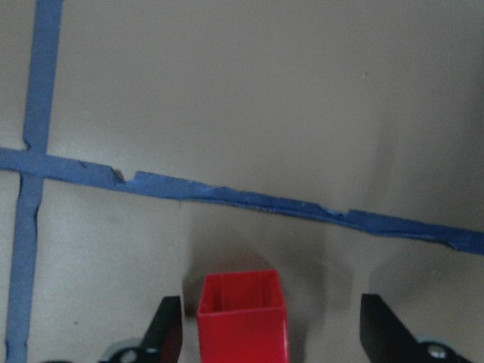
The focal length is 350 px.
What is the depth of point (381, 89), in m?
0.142
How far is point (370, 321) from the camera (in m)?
0.136
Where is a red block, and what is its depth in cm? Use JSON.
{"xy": [243, 313], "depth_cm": 12.1}
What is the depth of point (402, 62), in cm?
14.1
